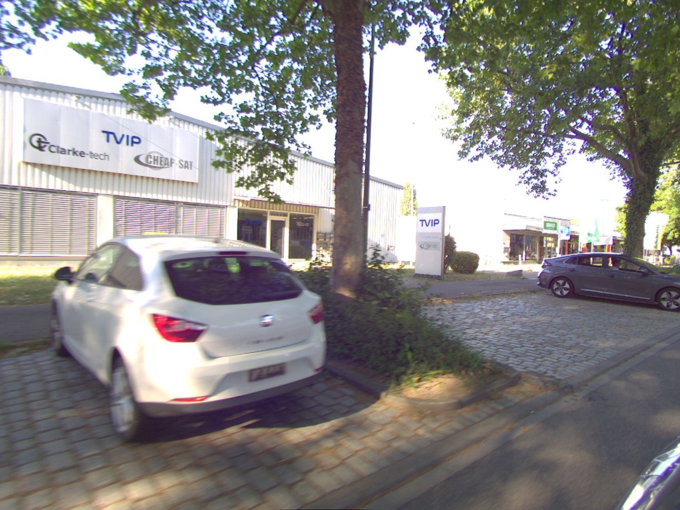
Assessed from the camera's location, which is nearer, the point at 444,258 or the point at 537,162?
the point at 444,258

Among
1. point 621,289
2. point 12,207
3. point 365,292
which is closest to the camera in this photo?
point 365,292

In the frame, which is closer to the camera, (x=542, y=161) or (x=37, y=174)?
(x=37, y=174)

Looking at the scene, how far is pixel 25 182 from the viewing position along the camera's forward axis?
549 inches

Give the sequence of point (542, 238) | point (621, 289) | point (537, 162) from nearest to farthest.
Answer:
point (621, 289) < point (537, 162) < point (542, 238)

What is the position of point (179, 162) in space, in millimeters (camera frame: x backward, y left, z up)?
(-17270, 6680, 3684)

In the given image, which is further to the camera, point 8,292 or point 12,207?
point 12,207

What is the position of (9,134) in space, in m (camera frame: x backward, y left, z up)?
(-13.62, 10.93, 3.85)

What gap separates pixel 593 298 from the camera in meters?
13.0

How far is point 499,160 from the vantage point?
18493 millimetres

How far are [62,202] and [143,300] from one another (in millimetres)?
14693

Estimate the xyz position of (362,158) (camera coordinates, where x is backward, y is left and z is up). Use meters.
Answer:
(-5.98, -0.31, 1.32)

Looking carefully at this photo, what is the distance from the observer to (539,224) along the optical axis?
118 ft

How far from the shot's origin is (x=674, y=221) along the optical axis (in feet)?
187

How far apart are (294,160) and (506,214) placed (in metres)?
30.2

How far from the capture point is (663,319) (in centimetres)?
955

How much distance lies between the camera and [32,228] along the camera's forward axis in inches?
557

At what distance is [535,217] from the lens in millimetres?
40048

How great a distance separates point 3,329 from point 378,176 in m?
21.8

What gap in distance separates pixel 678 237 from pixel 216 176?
6931cm

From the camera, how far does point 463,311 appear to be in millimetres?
9270

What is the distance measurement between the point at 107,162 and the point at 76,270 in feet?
43.1

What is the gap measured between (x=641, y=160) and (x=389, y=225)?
13.8m
